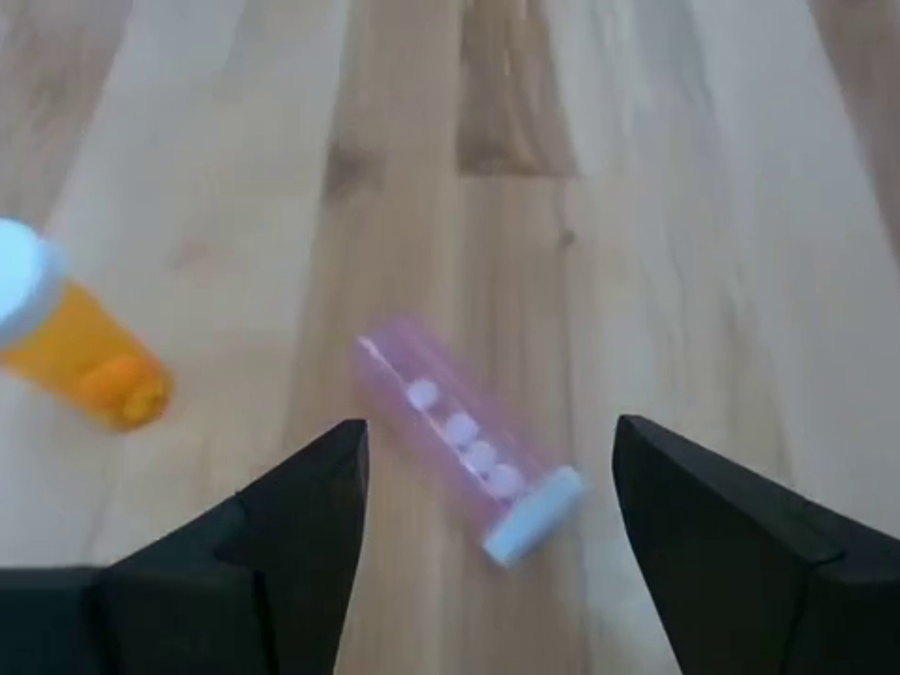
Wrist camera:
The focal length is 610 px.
The pink bottle at (465,435) lies at roughly 15.9 centimeters from the camera.
Along the gripper's pointing direction, the upright orange bottle at (38,327) lies ahead of the fingertips by 1.5 centimeters.
In the photo, the upright orange bottle at (38,327) is found to the left of the gripper.
